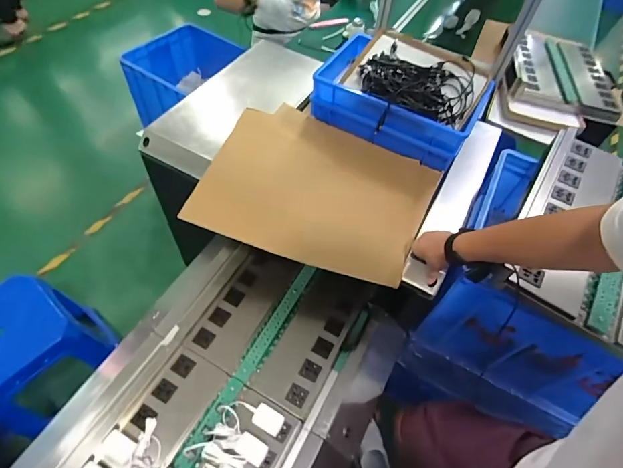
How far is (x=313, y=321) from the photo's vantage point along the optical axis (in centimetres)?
92.2

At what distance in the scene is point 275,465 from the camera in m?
0.738

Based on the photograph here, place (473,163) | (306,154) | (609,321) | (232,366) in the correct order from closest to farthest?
1. (609,321)
2. (232,366)
3. (306,154)
4. (473,163)

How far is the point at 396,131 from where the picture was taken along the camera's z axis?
97.1 centimetres

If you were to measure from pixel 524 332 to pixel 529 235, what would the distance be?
34.6cm

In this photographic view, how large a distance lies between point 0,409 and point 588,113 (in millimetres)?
1954

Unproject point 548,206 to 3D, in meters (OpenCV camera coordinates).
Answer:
(0.487, -0.057, 0.764)

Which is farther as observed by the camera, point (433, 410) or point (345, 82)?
point (345, 82)

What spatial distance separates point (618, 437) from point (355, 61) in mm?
1011

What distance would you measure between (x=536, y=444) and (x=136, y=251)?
5.067 feet

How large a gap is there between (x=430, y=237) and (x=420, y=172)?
0.297 m

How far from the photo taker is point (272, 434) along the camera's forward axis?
0.743 m

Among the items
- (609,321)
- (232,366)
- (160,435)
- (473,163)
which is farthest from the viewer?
(473,163)

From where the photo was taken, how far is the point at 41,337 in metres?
1.064

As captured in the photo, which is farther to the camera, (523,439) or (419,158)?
(419,158)

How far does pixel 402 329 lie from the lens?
99.2 centimetres

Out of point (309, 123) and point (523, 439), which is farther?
point (309, 123)

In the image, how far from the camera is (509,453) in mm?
638

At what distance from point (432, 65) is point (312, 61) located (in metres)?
0.414

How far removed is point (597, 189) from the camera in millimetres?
867

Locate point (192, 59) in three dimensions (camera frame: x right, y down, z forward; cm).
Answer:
(-54.9, -80.4, 171.0)

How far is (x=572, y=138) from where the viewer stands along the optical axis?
35.46 inches

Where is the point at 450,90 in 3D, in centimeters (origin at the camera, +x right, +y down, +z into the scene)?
(37.0, -38.3, 99.2)
